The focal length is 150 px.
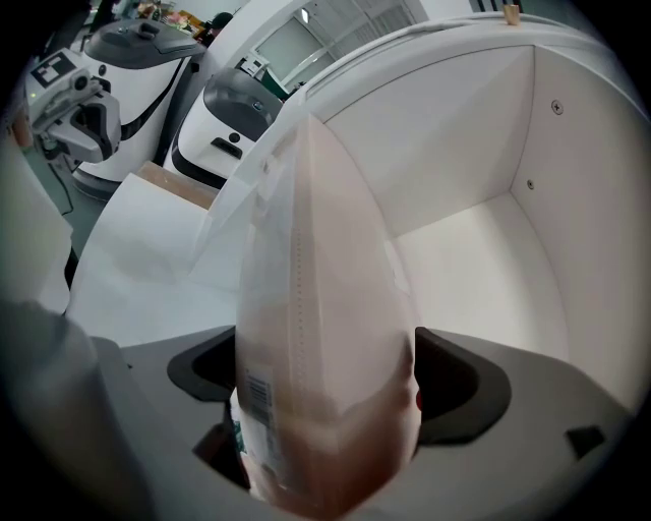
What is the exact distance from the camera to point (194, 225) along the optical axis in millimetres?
468

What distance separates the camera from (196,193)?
65.7 centimetres

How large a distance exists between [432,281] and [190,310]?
64.8cm

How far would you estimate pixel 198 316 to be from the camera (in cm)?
40.7

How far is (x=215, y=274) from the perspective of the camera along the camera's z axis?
1.235ft

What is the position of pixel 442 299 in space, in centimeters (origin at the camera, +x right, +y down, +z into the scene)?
(17.1, 6.1, 19.0)

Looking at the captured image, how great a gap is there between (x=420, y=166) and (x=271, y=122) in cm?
76.8

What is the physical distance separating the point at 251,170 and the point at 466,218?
506 millimetres

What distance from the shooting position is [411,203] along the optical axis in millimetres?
193

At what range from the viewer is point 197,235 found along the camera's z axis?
472 mm

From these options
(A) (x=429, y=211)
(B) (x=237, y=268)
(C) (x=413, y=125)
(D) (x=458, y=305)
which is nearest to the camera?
(C) (x=413, y=125)

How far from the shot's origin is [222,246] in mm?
266

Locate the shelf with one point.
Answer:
(489, 254)

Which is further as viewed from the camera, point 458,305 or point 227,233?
point 227,233

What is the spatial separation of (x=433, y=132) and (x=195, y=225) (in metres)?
0.699

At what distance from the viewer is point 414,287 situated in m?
0.225

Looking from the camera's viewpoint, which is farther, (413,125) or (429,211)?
(429,211)

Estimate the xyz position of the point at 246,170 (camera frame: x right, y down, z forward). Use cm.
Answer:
(-22.5, -24.7, 37.2)
